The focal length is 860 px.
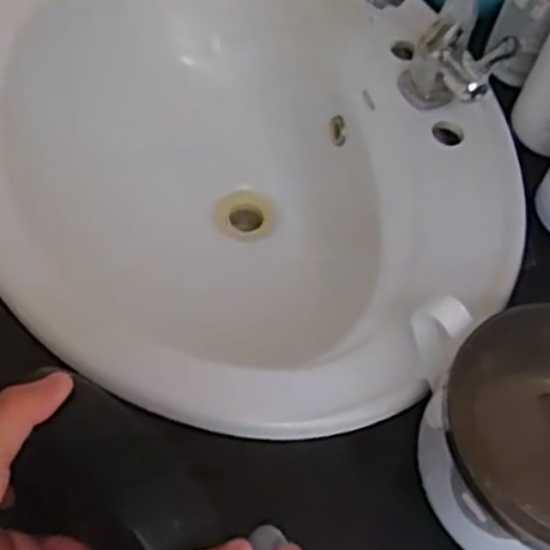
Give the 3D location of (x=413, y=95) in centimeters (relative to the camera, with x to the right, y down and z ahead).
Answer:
(11.9, -15.4, 73.3)

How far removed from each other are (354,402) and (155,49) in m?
0.382

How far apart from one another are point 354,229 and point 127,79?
0.797 ft

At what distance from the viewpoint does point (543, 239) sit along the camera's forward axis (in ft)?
2.283

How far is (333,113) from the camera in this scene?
757 millimetres

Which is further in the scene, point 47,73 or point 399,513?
point 47,73

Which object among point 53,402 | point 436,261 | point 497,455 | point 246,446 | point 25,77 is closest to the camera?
point 53,402

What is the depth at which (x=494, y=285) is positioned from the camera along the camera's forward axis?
0.634 meters

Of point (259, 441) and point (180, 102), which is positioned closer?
point (259, 441)

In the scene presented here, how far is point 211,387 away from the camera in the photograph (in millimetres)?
574

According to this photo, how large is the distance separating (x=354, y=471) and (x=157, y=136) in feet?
1.197

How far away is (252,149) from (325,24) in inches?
5.35

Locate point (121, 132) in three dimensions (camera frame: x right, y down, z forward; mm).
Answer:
(-137, -128, 764)

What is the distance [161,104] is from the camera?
76.9cm

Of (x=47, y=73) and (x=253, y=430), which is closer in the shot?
(x=253, y=430)

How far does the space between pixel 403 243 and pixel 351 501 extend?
0.222 metres

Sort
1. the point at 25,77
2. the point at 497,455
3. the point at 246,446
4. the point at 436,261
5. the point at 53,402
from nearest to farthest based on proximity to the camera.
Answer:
the point at 53,402 < the point at 497,455 < the point at 246,446 < the point at 436,261 < the point at 25,77

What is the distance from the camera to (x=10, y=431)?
1.180 ft

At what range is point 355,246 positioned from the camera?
28.36 inches

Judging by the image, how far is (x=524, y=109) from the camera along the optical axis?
73.4 cm

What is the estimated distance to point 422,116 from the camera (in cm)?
73.1

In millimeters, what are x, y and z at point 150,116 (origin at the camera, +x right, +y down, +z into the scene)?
(-112, -143, 768)

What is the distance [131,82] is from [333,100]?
0.182 meters
